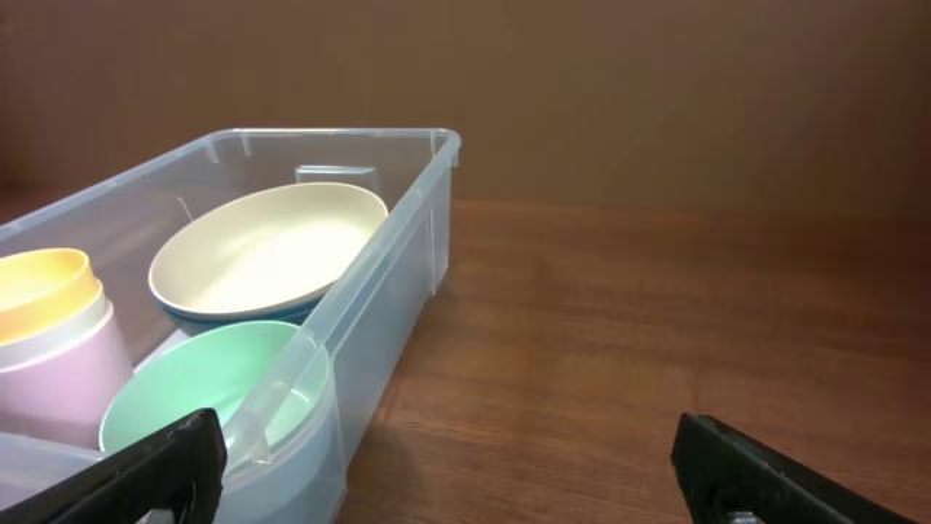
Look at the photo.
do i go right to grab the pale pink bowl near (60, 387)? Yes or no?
no
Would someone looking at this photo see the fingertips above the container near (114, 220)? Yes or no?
no
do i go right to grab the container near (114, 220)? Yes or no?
no
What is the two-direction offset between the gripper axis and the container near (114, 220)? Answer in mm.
left by 282 millimetres / down by 56 millimetres
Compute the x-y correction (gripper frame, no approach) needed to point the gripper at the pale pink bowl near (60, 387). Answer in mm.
left by 226 millimetres / down by 103 millimetres
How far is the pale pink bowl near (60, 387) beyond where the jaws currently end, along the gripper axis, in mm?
135 millimetres
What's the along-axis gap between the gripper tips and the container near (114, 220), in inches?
11.1 inches
